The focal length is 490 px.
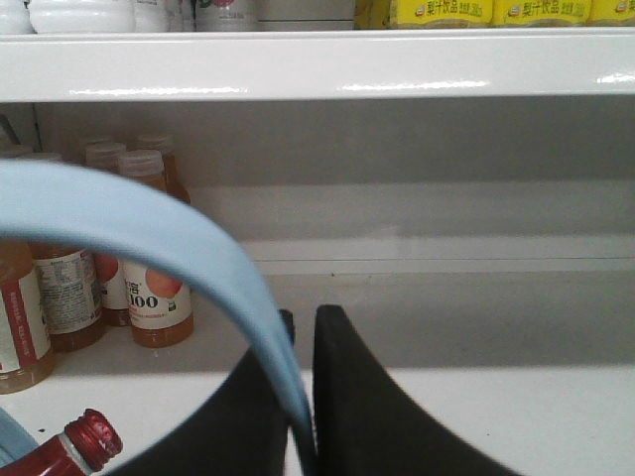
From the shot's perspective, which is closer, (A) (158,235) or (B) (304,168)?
(A) (158,235)

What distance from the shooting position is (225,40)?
22.1cm

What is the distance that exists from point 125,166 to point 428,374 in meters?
0.35

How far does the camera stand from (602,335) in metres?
0.52

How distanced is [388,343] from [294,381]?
0.45 metres

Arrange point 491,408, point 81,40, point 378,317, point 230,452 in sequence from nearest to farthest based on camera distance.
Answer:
point 230,452, point 81,40, point 491,408, point 378,317

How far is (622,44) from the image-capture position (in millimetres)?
221

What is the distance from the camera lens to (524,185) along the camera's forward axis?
61.1 cm

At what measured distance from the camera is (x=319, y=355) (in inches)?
3.76

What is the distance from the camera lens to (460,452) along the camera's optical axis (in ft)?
0.20

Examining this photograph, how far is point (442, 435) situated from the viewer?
0.221 ft

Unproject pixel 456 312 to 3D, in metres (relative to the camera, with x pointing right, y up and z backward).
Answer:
(0.170, -0.113, -0.562)

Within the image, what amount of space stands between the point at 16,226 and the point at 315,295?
1.837ft

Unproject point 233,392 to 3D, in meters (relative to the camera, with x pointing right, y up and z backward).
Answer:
(-0.012, -0.028, -0.077)

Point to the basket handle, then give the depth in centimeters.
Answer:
(150,233), 7.8 centimeters

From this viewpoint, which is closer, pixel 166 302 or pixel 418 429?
pixel 418 429

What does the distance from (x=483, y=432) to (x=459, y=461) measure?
0.38 metres

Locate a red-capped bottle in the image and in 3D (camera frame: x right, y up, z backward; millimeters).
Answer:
[87, 440], at (-133, -136, -292)

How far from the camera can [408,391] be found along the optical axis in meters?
0.46
